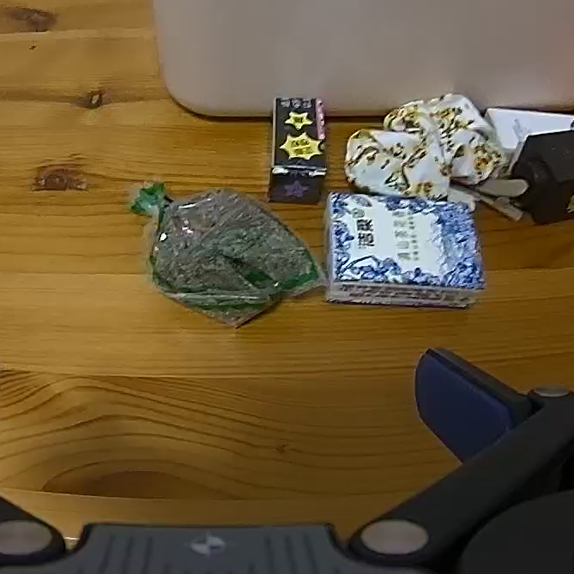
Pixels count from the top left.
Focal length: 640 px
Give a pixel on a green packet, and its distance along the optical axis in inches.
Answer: (224, 260), 9.4 in
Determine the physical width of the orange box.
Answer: I don't see the orange box anywhere in the frame.
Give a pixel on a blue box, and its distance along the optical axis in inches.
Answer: (404, 249), 9.7 in
